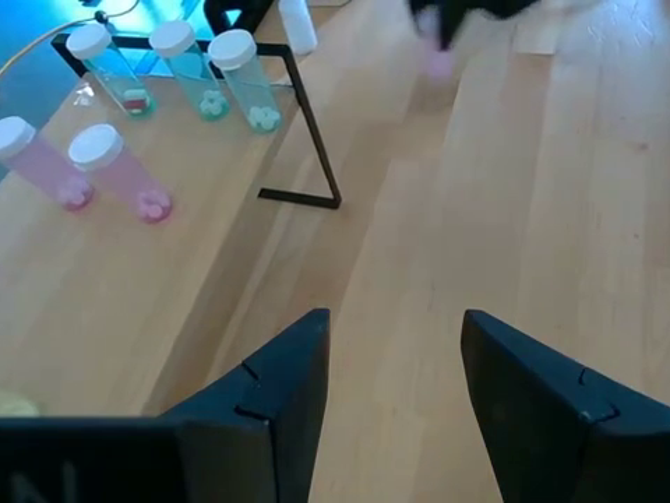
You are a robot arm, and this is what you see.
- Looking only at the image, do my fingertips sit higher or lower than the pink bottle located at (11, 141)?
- Lower
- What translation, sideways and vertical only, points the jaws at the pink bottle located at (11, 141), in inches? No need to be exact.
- Left 8 inches, up 1 inch
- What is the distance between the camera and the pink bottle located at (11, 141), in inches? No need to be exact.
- 10 inches
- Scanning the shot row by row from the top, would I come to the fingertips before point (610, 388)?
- Yes
